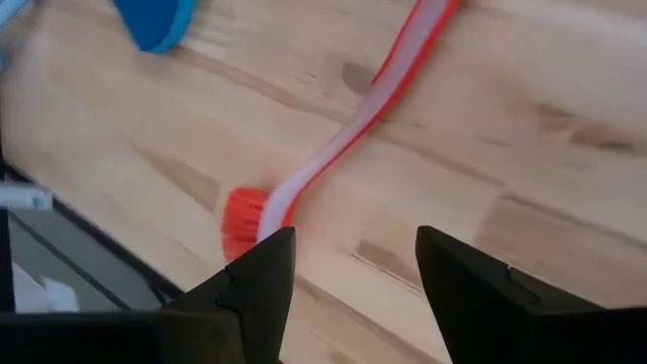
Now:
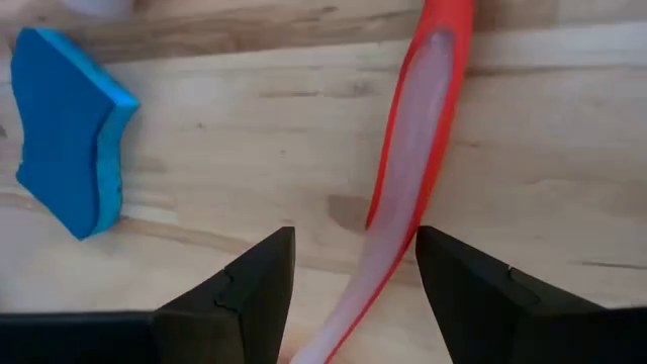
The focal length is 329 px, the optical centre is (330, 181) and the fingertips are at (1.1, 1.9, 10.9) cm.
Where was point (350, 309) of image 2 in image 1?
[334, 143]
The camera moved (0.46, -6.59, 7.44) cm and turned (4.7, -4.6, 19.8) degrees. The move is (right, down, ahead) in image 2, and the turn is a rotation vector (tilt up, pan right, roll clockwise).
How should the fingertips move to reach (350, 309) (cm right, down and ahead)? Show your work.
Same point in image 1: (334, 143)
Lens distortion: small
Without the rotation = (334, 143) rotated by (-4.7, 4.6, -19.8) degrees = (351, 166)
Disparity in y = 166 − 309 = -143 px
Pixels from centre = 166 − 181 = -15 px
Depth = (focal length × move down − pixels from centre × move ahead) ÷ disparity = (329 × (-6.59) − (-15) × 7.44) ÷ (-143) = (-2168.11 − (-111.6)) ÷ (-143) = -2056.51 ÷ (-143) = 14.4 cm
Right of the camera = (x − centre x) × depth ÷ focal length = (350 − 330) × 14.4 ÷ 329 = 0.9 cm
Down from the camera = (y − centre y) × depth ÷ focal length = (309 − 181) × 14.4 ÷ 329 = 5.6 cm
Offset = (right, down, depth) − fingertips = (0.9, 5.6, 14.4) − (1.1, 1.9, 10.9) = (-0.2, 3.7, 3.5) cm
Would closing now pinch that exact spot? no
